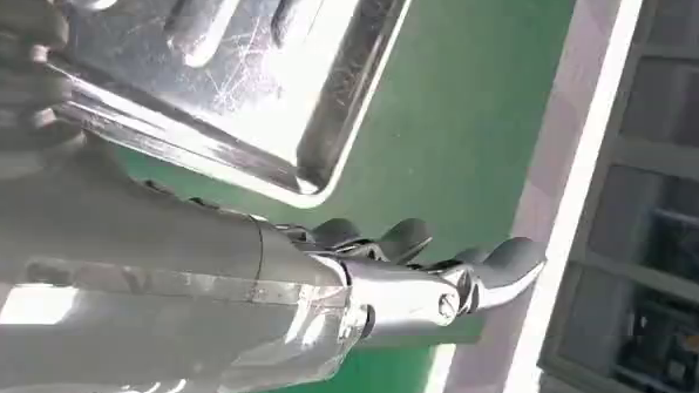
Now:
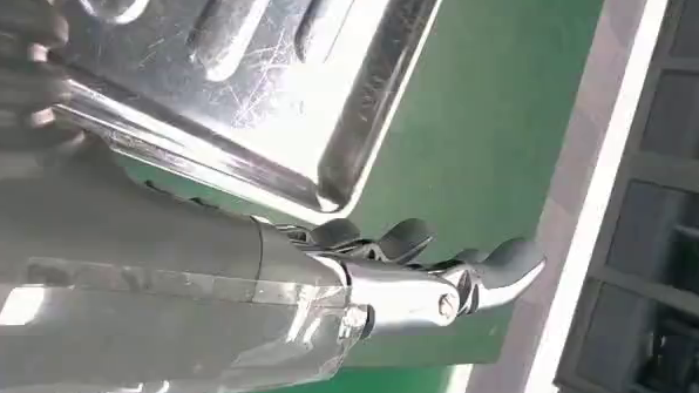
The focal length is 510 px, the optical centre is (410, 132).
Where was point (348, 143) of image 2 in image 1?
[326, 127]
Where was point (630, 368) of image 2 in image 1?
[611, 349]
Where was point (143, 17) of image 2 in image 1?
[120, 3]
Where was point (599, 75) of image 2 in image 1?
[580, 62]
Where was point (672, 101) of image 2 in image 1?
[651, 87]
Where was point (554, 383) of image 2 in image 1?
[537, 364]
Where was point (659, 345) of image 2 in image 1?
[640, 326]
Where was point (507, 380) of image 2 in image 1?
[492, 363]
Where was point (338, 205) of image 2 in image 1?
[317, 188]
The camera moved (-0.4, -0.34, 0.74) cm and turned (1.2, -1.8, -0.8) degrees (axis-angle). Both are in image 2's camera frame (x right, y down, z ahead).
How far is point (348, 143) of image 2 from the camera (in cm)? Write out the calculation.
In image 1: (326, 127)
Lens distortion: small
With the camera's turn undone = (326, 127) rotated by (-1.2, 1.8, 0.8) degrees = (342, 137)
Disparity in x = 342 - 348 = -6 px, too small to triangulate
Depth ≈ 26.3 cm
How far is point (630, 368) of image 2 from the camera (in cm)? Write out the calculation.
In image 1: (611, 349)
Lens distortion: small
With the camera's turn undone = (611, 349) rotated by (-1.2, 1.8, 0.8) degrees = (629, 368)
Disparity in x = 629 - 630 = -1 px, too small to triangulate
Depth ≈ 237.4 cm
